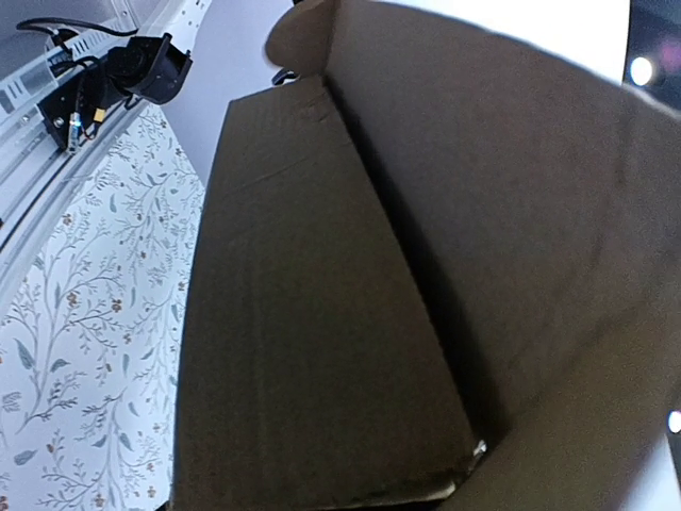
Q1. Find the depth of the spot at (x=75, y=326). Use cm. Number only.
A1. 32.6

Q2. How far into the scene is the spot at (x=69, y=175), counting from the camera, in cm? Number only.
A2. 34.6

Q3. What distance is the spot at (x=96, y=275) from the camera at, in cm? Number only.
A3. 37.6

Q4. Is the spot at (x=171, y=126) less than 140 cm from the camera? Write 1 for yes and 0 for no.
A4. 1

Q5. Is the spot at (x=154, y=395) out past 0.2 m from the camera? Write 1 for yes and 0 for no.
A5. 1

